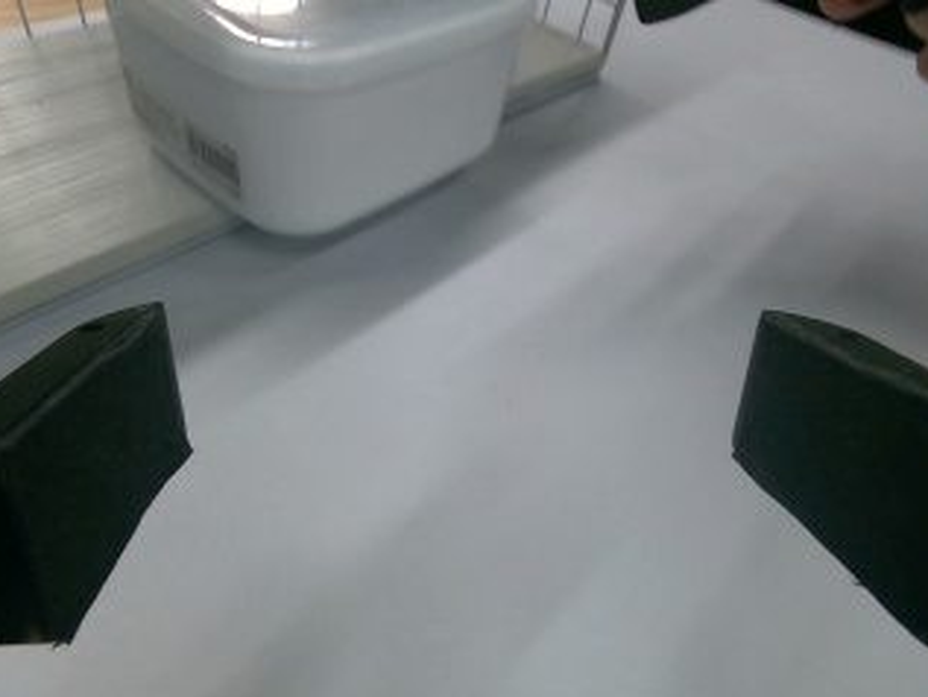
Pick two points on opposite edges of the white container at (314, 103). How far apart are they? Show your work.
True span ≈ 12.6 cm
Opposite edges: (139, 117), (499, 117)
Span in pixels = 499 - 139 = 360 px
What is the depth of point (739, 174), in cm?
30.3
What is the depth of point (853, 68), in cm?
40.9
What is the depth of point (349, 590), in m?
0.152
